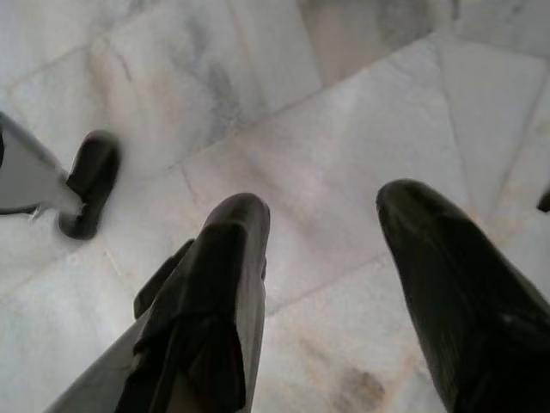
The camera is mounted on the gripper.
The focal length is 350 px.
What's the range from the camera to the spot at pixel (100, 165)? (in cm) Reply in plain English.
59.3 centimetres or so.

Length of the straight line joining the spot at pixel (210, 107) and the spot at pixel (230, 18)? (in cm) Reply in plain English.
Around 16.6 centimetres, point to point.

What's the spatial distance between the spot at pixel (77, 305) and the spot at pixel (338, 184)? (in cm) Reply in plain English.
Roughly 52.1 centimetres.

